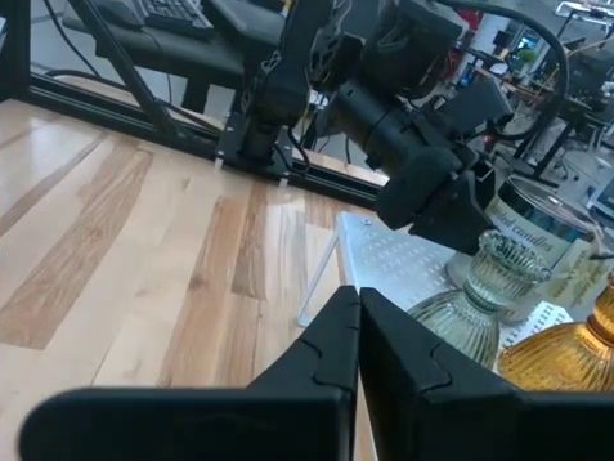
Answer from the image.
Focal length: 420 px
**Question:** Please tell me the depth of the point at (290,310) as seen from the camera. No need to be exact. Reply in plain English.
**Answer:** Seen from the camera, the point at (290,310) lies at a depth of 45 centimeters.

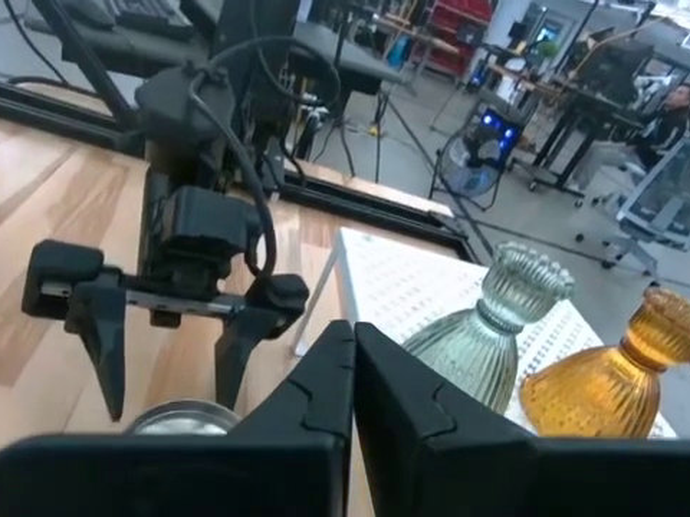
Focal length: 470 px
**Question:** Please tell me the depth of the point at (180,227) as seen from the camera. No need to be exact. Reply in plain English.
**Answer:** Seen from the camera, the point at (180,227) lies at a depth of 25 centimeters.

